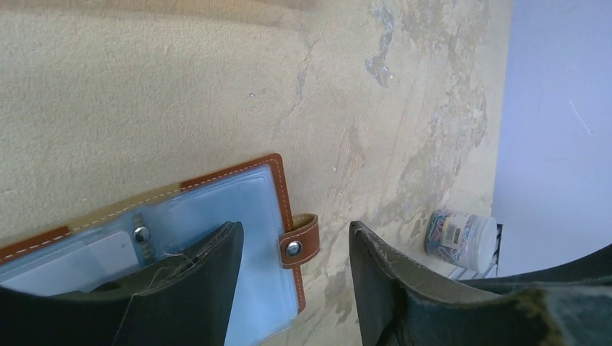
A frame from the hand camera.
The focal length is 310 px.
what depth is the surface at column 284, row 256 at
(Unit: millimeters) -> 171 mm.
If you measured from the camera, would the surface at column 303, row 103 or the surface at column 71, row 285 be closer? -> The surface at column 71, row 285.
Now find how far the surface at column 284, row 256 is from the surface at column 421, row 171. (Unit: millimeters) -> 194 mm.
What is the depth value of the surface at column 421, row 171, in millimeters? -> 310 mm.
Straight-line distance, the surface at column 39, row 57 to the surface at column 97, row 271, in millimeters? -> 77 mm.
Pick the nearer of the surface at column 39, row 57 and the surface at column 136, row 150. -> The surface at column 39, row 57.
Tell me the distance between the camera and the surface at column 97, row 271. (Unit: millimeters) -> 115 mm.
